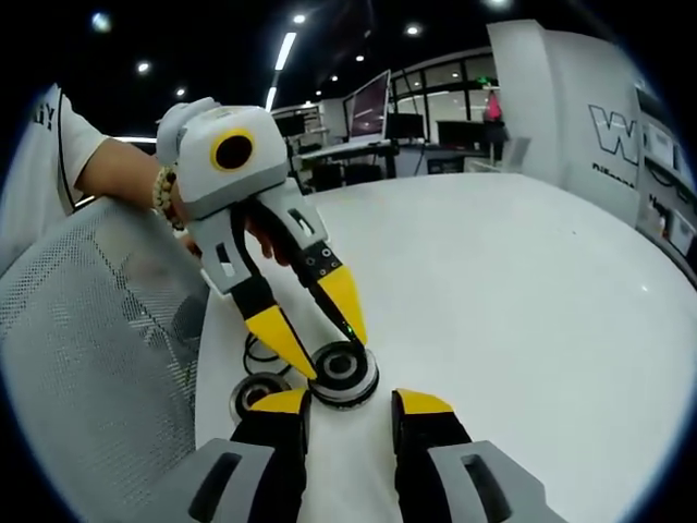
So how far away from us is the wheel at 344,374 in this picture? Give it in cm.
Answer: about 12.4 cm
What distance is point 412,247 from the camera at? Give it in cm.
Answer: about 28.0 cm
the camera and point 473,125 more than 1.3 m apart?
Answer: yes
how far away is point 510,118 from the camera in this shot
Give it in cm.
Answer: about 138.2 cm
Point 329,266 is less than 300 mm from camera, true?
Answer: yes
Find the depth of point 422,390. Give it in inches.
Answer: about 5.1 in
